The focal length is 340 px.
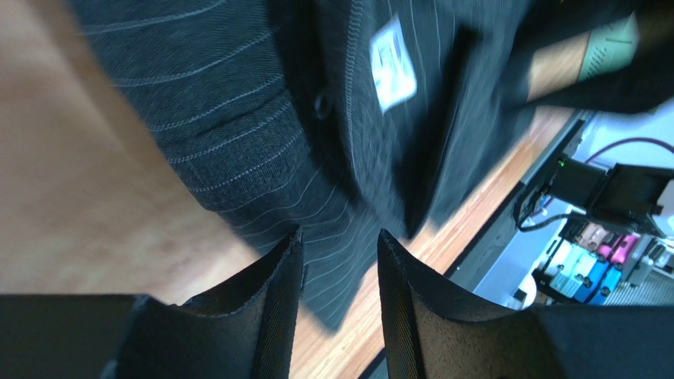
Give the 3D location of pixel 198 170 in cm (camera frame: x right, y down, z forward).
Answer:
(-4.8, -0.7, 11.4)

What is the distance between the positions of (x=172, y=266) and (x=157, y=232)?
18mm

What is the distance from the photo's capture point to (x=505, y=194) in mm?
425

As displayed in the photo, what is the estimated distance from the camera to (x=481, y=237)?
43.0cm

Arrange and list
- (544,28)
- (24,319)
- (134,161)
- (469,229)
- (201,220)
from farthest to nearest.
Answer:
1. (469,229)
2. (544,28)
3. (201,220)
4. (134,161)
5. (24,319)

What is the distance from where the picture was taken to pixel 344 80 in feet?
0.417

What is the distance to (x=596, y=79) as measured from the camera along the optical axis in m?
0.182

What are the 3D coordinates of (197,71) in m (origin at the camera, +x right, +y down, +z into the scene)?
(-0.044, -0.037, 0.103)

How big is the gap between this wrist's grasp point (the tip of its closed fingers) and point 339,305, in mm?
95

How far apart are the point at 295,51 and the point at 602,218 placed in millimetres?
486

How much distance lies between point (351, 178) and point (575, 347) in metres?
0.146

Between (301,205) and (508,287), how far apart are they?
717 millimetres

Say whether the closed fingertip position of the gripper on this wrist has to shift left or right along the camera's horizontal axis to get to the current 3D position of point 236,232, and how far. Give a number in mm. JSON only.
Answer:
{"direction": "left", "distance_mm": 43}

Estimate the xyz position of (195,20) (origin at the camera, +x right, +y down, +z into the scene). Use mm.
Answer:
(-42, -49, 97)

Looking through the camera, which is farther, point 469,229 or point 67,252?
point 469,229

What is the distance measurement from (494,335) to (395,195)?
0.561 feet

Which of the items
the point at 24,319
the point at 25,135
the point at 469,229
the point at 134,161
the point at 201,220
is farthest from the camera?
the point at 469,229

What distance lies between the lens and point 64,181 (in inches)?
3.79

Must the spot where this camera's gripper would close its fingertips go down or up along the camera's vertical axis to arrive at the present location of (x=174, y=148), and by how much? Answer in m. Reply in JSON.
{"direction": "up", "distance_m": 0.033}

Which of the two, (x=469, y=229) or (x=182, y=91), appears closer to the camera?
(x=182, y=91)

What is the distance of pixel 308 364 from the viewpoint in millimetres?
252

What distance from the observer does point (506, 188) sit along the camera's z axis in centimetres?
41.7

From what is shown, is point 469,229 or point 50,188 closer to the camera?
point 50,188

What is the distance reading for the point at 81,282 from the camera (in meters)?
0.112

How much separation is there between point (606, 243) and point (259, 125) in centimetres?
431.2

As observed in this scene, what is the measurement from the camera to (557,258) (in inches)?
139.49

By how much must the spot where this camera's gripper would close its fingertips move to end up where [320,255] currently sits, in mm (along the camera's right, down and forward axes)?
(-10, 14, 34)
